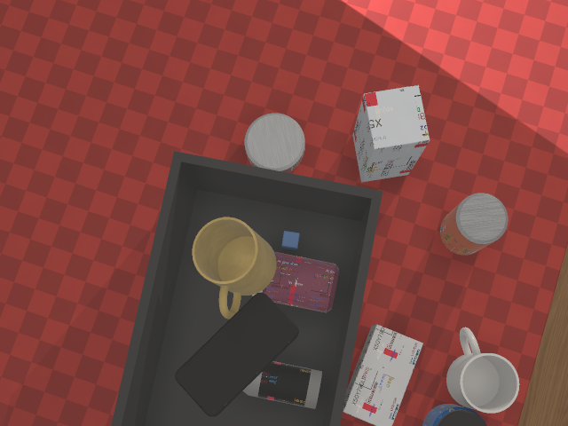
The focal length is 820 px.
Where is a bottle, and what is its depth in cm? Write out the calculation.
Location: (287, 384)
Endpoints: (278, 401), (286, 364)
Apparent span = √((286 - 278)² + (401 - 364)²) = 38 px
Real span ≈ 4.9 cm
Depth = focal length × real span / apparent span = 820 × 4.9 / 38 = 105.7 cm
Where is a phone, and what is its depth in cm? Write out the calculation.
Location: (236, 354)
Endpoints: (192, 398), (281, 310)
Apparent span = √((281 - 192)² + (398 - 310)²) = 125 px
Real span ≈ 15.2 cm
Depth = focal length × real span / apparent span = 820 × 15.2 / 125 = 99.7 cm
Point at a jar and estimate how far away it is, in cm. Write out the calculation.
Location: (303, 282)
Endpoints: (273, 276), (336, 289)
Apparent span = √((336 - 273)² + (289 - 276)²) = 64 px
Real span ≈ 8.4 cm
Depth = focal length × real span / apparent span = 820 × 8.4 / 64 = 107.6 cm
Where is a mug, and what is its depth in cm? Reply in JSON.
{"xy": [232, 258], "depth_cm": 108.4}
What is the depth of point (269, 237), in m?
1.150
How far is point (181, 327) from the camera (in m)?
1.129
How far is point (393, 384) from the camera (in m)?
1.042
